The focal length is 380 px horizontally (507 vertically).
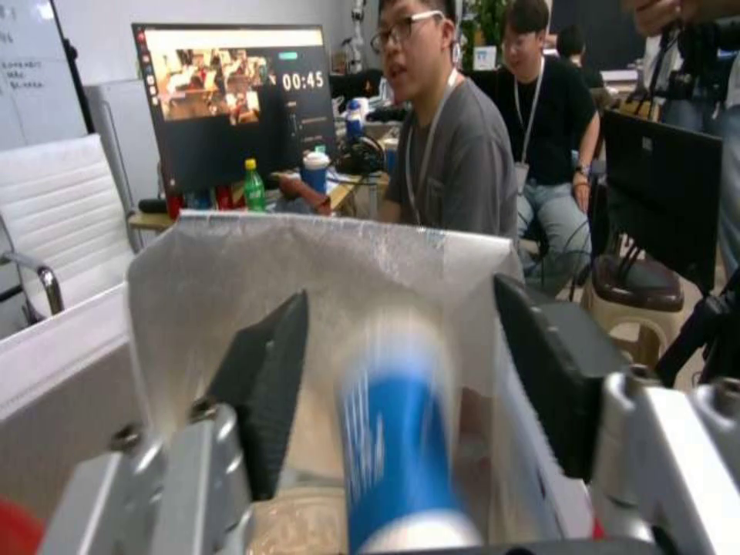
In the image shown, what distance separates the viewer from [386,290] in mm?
309

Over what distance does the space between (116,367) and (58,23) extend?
8.163 feet

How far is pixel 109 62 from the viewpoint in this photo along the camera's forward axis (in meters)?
2.271

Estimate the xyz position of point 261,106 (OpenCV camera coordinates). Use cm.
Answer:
(-35.2, -42.6, 121.9)

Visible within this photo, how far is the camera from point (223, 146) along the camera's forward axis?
1.183 meters

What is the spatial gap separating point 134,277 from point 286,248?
0.112m

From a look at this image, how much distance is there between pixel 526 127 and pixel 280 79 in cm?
118.1

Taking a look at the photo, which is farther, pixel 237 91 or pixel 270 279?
pixel 237 91

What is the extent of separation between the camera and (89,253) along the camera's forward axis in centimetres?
162.9

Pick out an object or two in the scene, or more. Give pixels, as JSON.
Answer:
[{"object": "blue-and-white paper cup", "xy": [397, 447]}]

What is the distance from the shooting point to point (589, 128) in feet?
5.629

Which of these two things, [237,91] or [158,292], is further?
[237,91]

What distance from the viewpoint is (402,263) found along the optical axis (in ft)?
0.985

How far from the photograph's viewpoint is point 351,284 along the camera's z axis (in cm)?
31.5

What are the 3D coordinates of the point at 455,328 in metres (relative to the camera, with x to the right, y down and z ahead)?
(0.069, 0.029, 0.298)

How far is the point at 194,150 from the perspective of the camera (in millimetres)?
1136

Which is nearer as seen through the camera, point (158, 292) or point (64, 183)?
point (158, 292)

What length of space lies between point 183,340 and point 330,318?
0.406 ft
